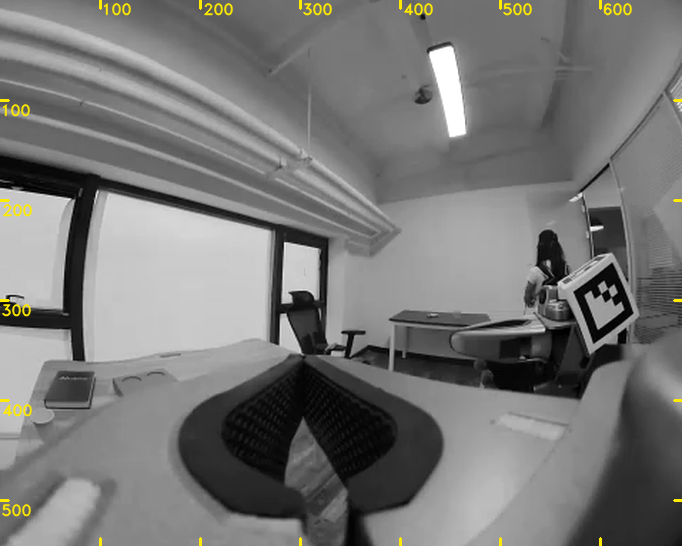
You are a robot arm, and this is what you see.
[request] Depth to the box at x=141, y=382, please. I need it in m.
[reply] 0.58
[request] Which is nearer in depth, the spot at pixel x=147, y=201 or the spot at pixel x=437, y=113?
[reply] spot at pixel x=147, y=201
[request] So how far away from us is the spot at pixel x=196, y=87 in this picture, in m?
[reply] 0.58
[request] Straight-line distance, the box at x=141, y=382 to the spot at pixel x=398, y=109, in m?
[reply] 3.29
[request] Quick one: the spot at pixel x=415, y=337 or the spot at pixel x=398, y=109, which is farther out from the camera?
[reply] spot at pixel x=415, y=337
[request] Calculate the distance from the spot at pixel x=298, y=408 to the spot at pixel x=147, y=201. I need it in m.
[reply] 1.71
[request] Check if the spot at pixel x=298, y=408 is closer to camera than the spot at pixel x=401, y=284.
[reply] yes
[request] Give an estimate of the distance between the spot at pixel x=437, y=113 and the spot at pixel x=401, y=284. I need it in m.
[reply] 2.43
